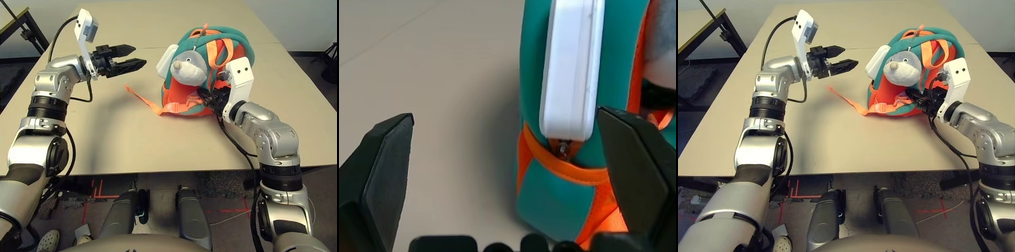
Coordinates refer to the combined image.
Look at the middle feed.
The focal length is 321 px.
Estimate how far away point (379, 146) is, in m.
0.095
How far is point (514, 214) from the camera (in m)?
0.304
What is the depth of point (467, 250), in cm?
6.5
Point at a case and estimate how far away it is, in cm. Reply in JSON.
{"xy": [572, 63], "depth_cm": 17.9}
